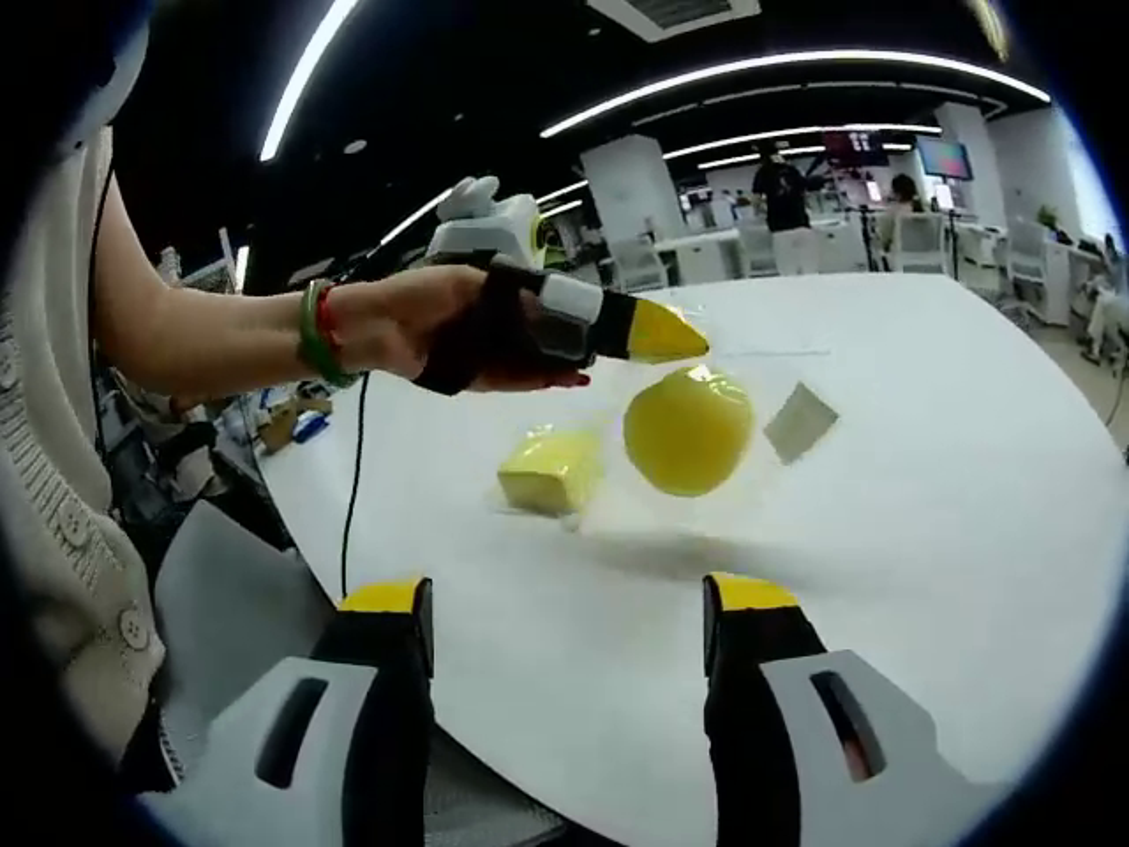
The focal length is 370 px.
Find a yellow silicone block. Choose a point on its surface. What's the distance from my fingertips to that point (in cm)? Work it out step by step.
Where the fingertips would meet: pixel (597, 570), depth ≈ 12.8 cm
Yellow silicone block: pixel (551, 475), depth ≈ 32.4 cm
Ahead = object depth − fingertip depth = 32.4 − 12.8 = 19.6 cm
Right of the fingertips ≈ -2.5 cm
Down from the fingertips ≈ -0.5 cm
Straight-line distance = √(ahead² + right² + down²) = √(19.6² + (-2.5)² + (-0.5)²) = 19.8 cm
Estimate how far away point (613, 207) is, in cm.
485.3
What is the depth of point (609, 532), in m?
0.296
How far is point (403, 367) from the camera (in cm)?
20.8
